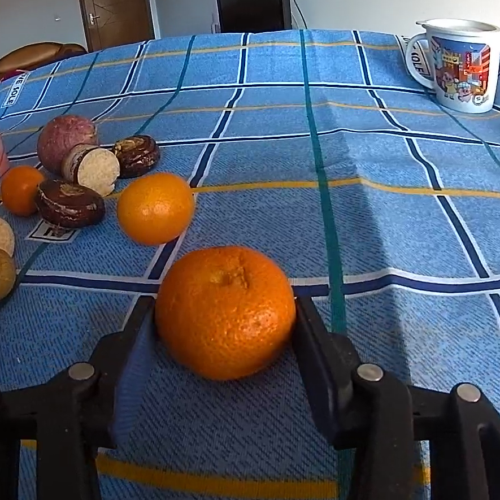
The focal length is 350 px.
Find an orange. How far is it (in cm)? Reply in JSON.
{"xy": [225, 301], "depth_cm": 9.7}
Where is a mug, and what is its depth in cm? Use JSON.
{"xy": [461, 56], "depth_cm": 26.8}
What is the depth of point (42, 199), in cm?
17.2
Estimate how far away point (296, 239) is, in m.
0.161
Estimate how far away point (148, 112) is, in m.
0.360
